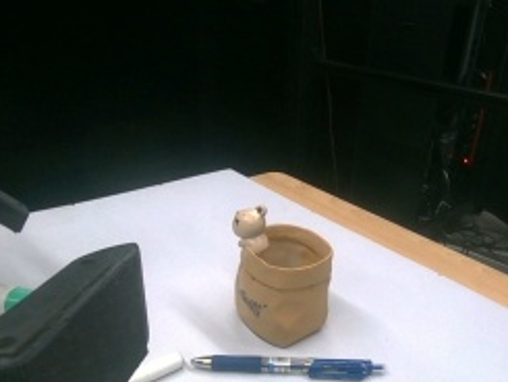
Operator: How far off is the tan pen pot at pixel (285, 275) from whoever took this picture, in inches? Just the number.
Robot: 13
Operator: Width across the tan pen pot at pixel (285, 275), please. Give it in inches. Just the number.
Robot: 3
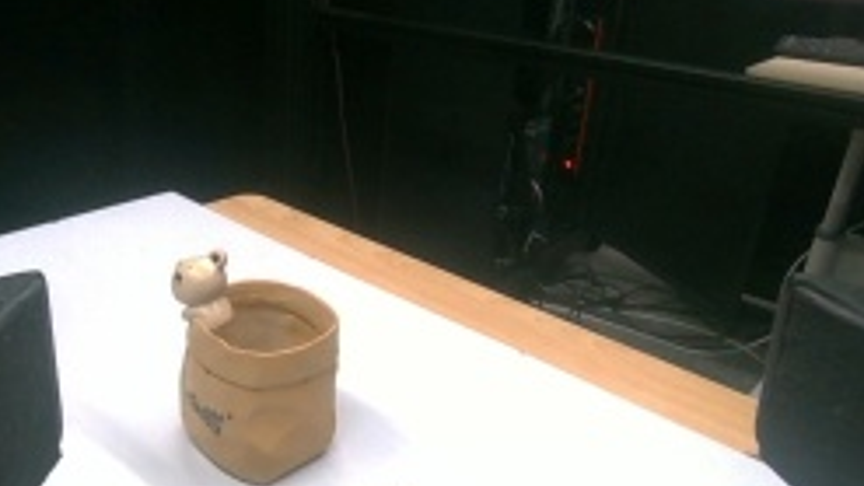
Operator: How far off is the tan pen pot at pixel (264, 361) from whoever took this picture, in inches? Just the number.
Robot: 14
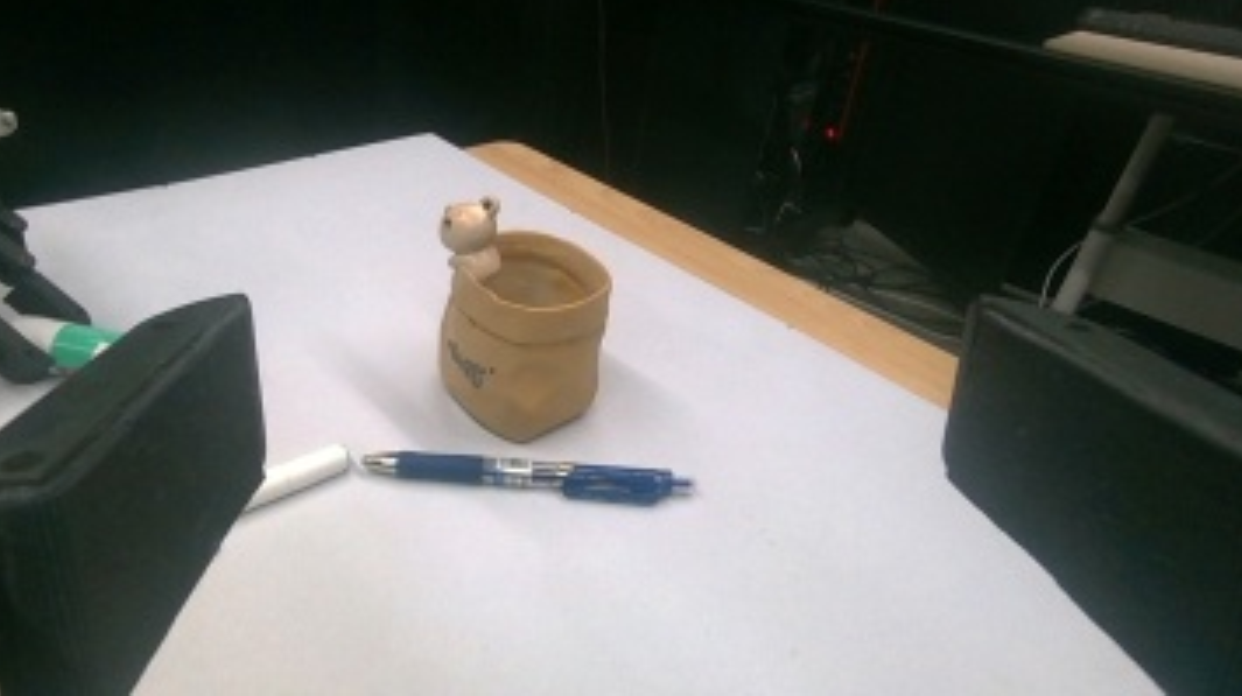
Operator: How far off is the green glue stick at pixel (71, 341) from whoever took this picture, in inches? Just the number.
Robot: 15
